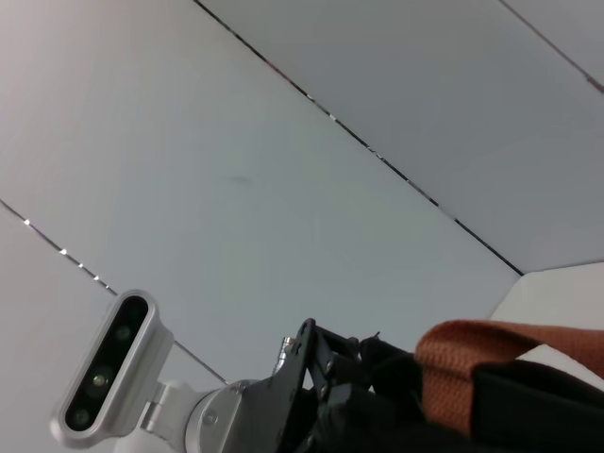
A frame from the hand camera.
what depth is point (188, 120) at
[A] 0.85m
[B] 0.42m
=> [A] 0.85m
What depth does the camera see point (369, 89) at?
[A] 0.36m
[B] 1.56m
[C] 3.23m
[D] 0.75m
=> [D] 0.75m
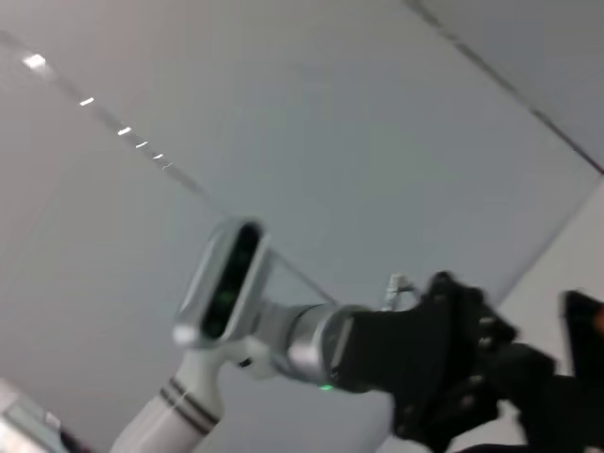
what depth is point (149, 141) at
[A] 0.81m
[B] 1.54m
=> [A] 0.81m
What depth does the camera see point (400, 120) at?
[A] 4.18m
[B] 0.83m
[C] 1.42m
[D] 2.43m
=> [B] 0.83m
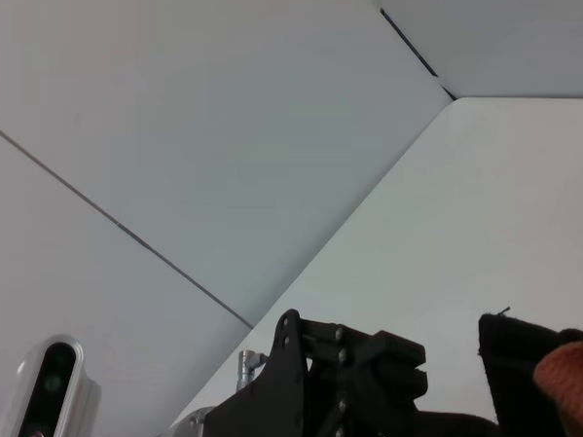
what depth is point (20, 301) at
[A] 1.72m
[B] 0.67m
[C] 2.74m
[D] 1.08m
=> [B] 0.67m
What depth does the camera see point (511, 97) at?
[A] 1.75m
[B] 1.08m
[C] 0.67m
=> [C] 0.67m
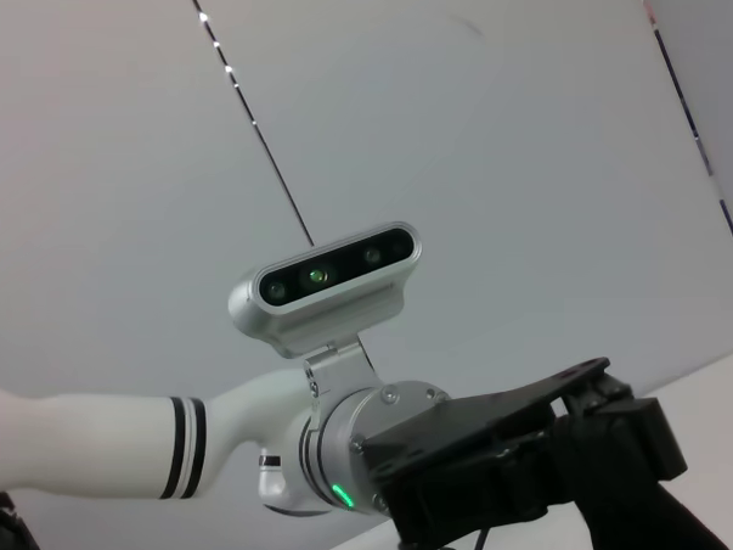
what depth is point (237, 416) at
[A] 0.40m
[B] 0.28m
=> [A] 0.40m
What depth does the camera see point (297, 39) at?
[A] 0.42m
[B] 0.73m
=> [B] 0.73m
